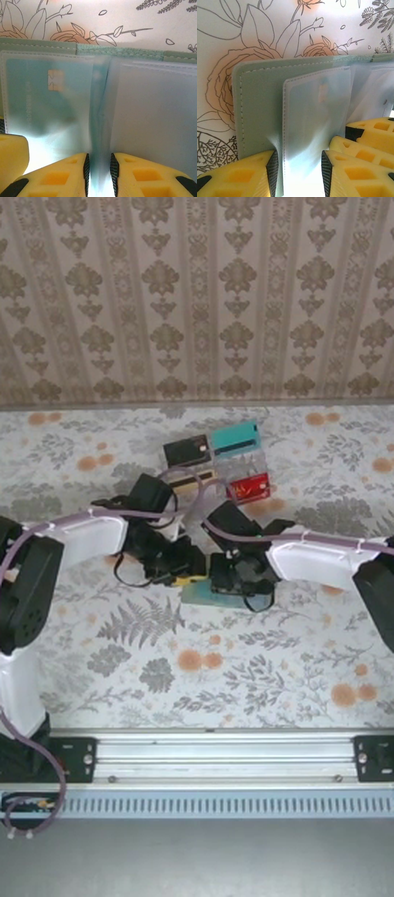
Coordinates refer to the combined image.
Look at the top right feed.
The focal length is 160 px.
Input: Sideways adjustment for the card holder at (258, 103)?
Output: 0.019 m to the left
